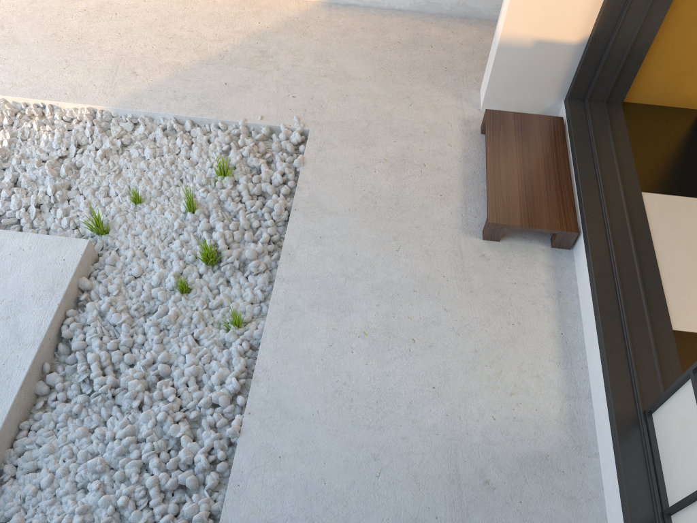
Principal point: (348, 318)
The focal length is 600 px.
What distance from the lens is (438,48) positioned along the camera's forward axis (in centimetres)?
314

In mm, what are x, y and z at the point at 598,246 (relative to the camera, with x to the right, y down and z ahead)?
(926, -264, 2225)

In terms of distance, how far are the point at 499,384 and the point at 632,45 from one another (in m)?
1.56

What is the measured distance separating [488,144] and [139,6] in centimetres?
208

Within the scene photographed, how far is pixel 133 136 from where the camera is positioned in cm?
269

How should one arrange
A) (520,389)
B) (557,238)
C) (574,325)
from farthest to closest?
(557,238) > (574,325) > (520,389)

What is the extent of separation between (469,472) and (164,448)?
3.12 feet

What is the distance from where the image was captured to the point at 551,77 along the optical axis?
2678 mm

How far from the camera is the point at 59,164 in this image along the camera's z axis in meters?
2.60

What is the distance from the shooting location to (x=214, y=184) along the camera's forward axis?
254 centimetres

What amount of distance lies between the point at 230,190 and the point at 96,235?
1.82 feet

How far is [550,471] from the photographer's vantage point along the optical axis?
1.88 meters

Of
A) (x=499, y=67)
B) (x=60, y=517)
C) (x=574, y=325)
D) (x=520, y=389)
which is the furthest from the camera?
(x=499, y=67)

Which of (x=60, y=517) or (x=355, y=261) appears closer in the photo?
(x=60, y=517)

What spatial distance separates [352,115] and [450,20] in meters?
1.00

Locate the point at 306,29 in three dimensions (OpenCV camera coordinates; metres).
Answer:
(-0.22, -1.53, 3.19)

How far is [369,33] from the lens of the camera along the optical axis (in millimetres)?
3194

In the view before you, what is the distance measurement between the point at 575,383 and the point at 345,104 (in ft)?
5.47

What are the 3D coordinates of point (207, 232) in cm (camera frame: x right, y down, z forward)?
(-56, -34, 239)

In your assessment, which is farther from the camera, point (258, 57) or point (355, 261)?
point (258, 57)

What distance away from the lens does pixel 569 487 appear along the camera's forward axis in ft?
6.07

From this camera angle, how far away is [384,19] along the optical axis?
3.27 meters

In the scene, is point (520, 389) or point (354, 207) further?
point (354, 207)
